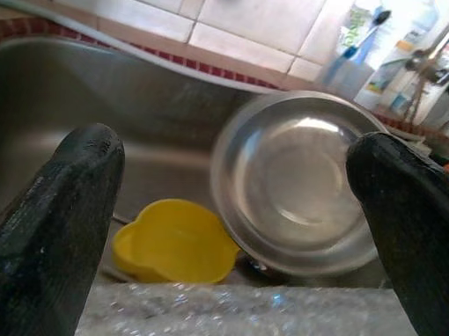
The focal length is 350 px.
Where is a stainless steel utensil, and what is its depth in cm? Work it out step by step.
Location: (310, 129)
Opposite edges: (289, 273), (301, 92)
Span in the image = √((301 - 289)² + (273 - 92)²) = 181 px
Physical span ≈ 16.9 cm
Depth = focal length · physical span / span in the image = 350 · 16.9 / 181 = 32.7 cm
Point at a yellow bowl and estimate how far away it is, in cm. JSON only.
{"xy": [177, 241], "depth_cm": 35.5}
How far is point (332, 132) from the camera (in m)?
0.329
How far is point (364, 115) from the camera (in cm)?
32.9
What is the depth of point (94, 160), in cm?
8.1
